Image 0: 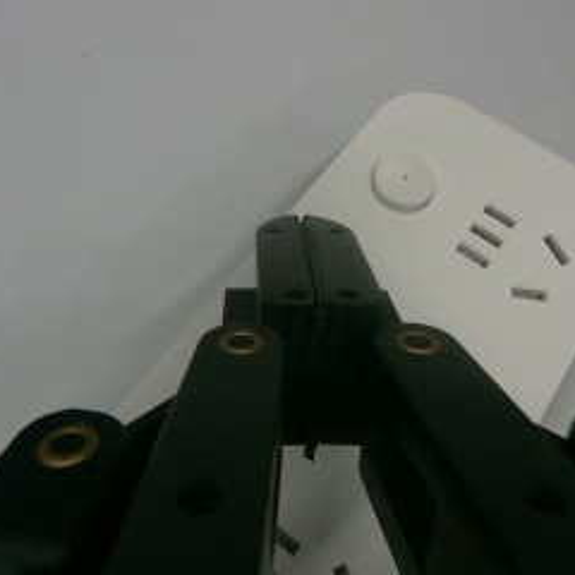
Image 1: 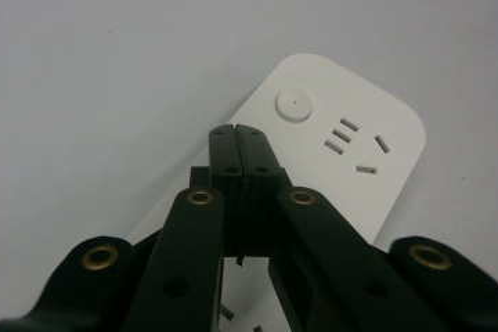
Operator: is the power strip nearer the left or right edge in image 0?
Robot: right
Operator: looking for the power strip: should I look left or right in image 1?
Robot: right
